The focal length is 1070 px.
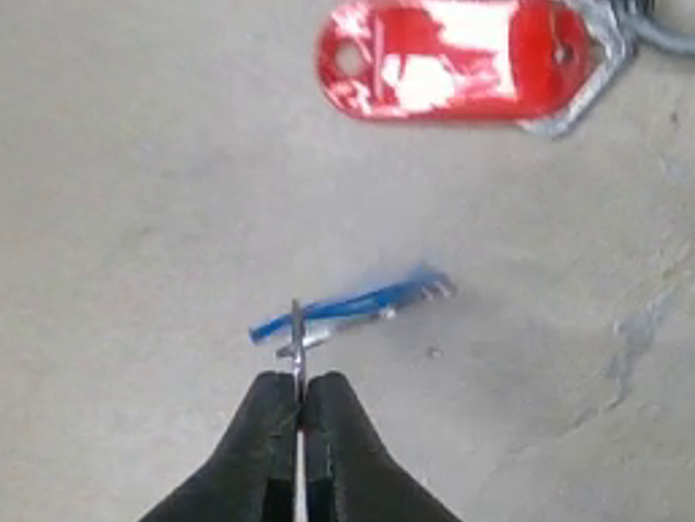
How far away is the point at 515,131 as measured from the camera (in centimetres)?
19.0

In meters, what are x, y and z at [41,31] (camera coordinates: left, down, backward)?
(0.063, -0.047, -0.217)

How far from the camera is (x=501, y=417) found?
0.196m

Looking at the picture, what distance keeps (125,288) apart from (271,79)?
0.053m

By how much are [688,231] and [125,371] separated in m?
0.114

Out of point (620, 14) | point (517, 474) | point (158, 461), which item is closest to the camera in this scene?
point (620, 14)

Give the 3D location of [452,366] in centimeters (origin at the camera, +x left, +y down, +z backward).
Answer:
(-1.9, 2.0, -19.8)

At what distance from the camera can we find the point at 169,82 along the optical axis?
21.0 cm

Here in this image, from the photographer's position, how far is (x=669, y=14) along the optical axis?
0.590ft

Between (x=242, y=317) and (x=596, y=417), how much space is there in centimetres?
7.0

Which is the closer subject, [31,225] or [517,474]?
[517,474]

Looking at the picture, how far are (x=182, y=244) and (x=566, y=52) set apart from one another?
0.083m

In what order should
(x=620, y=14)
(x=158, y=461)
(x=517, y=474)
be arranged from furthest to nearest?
(x=158, y=461)
(x=517, y=474)
(x=620, y=14)

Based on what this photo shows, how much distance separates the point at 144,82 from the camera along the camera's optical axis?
0.211 metres

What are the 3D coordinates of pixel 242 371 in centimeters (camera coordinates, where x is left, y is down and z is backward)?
(2.1, 2.2, -21.2)

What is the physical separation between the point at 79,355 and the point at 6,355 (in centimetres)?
1.9

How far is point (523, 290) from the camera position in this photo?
0.631 ft

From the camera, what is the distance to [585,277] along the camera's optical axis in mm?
189

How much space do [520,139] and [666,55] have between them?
28 millimetres

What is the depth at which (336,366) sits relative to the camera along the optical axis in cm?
20.5

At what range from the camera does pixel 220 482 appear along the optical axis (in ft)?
0.332

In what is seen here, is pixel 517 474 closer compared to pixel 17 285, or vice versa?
pixel 517 474

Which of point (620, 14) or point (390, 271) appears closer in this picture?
point (620, 14)
